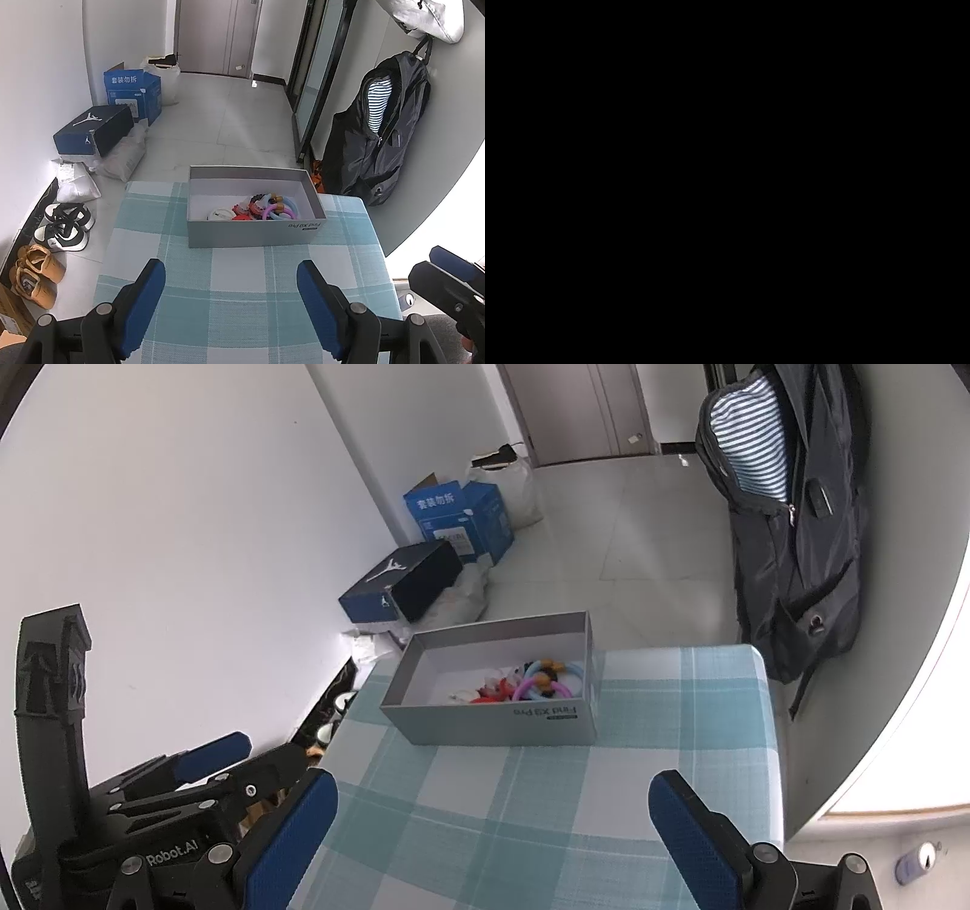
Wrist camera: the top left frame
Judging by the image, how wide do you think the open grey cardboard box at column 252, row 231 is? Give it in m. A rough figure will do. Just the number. 0.12
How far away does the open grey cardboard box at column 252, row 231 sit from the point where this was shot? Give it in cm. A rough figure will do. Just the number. 27
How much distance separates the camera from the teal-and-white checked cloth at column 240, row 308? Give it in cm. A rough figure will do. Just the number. 25
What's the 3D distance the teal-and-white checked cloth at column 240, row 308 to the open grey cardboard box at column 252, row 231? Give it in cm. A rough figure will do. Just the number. 10
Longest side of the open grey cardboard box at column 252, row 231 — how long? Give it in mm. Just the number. 199
